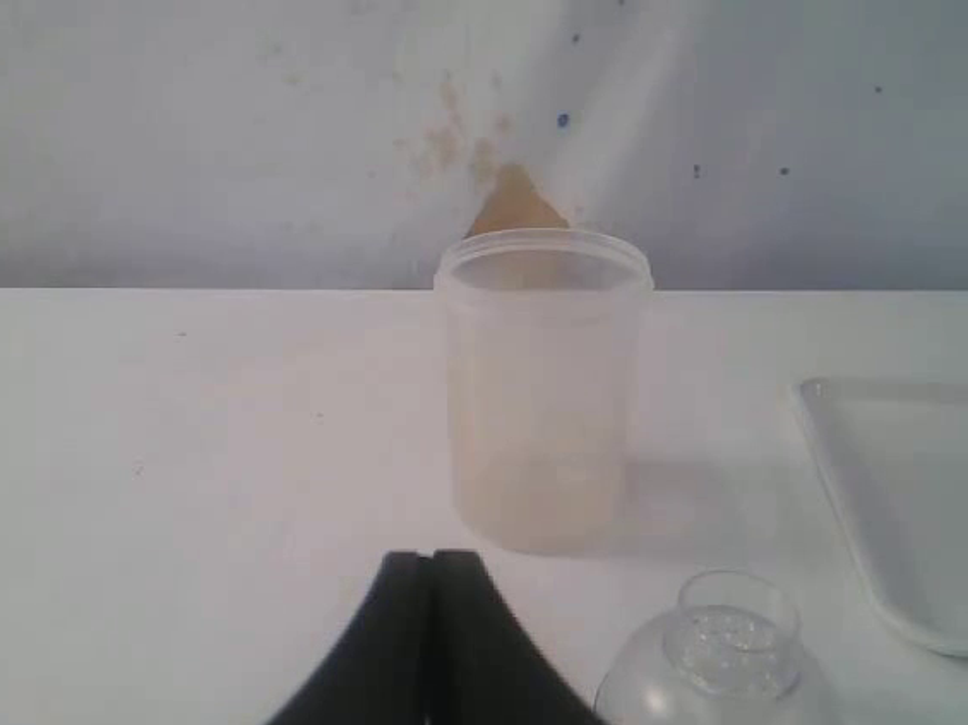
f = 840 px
How far must the arm move sideways so the gripper is aligned with the frosted cup? Answer in inches. Use a full sentence.
Answer: Measured sideways from the fingers, the position of the frosted cup is 2.0 inches to the right.
What forward advance puts the fingertips level with the frosted cup? Answer in inches. Use a full sentence.
Answer: The approach depth from the fingertips to the frosted cup is about 9.2 inches.
